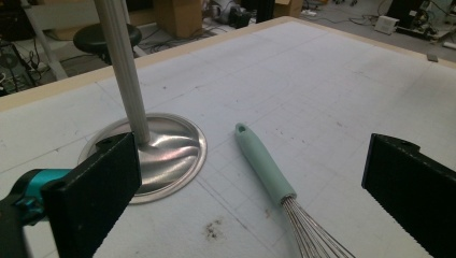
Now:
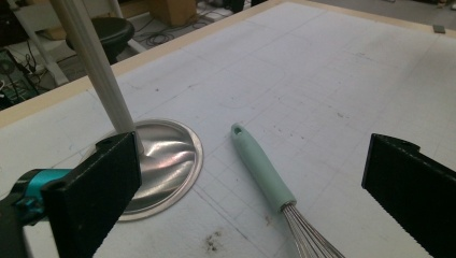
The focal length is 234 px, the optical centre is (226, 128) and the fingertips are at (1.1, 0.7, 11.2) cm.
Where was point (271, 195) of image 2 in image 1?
[272, 189]
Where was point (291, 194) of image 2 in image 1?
[292, 188]
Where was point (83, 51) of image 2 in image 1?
[113, 45]
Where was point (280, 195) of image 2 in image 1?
[281, 188]
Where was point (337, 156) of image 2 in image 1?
[335, 160]
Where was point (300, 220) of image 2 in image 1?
[300, 211]
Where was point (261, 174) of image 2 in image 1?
[264, 169]
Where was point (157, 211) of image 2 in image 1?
[159, 197]
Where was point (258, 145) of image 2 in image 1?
[261, 143]
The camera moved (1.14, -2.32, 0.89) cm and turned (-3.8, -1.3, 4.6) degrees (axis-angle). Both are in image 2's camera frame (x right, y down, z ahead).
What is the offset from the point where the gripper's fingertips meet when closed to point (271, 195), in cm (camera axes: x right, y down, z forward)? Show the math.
Same point in image 1: (272, 189)
Lens distortion: small
Corrected for the turn = (272, 189) rotated by (3.8, 1.3, -4.6) degrees = (281, 169)
Shift in y = 169 - 195 = -26 px
Pixels from centre = 169 - 128 = 41 px
Depth = (focal length * move down - pixels from centre * move ahead) / shift = (234 * (-2.32) - 41 * 0.89) / (-26) = (-542.88 - 36.49) / (-26) = -579.37 / (-26) = 22.3 cm
Right of the camera = (x - centre x) * depth / focal length = (271 - 226) * 22.3 / 234 = 4.3 cm
Down from the camera = (y - centre y) * depth / focal length = (195 - 128) * 22.3 / 234 = 6.4 cm
Offset = (right, down, depth) - fingertips = (4.3, 6.4, 22.3) - (1.1, 0.7, 11.2) = (3.2, 5.7, 11.1) cm
Would closing now pinch that exact spot? no
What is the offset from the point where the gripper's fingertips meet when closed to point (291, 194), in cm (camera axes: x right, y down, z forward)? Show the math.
Same point in image 1: (292, 188)
Lens distortion: small
Corrected for the turn = (292, 188) rotated by (3.8, 1.3, -4.6) degrees = (301, 166)
Shift in y = 166 - 194 = -28 px
Pixels from centre = 166 - 128 = 38 px
Depth = (focal length * move down - pixels from centre * move ahead) / shift = (234 * (-2.32) - 38 * 0.89) / (-28) = (-542.88 - 33.82) / (-28) = -576.7 / (-28) = 20.6 cm
Right of the camera = (x - centre x) * depth / focal length = (291 - 226) * 20.6 / 234 = 5.7 cm
Down from the camera = (y - centre y) * depth / focal length = (194 - 128) * 20.6 / 234 = 5.8 cm
Offset = (right, down, depth) - fingertips = (5.7, 5.8, 20.6) - (1.1, 0.7, 11.2) = (4.6, 5.1, 9.4) cm
Would closing now pinch that exact spot? no
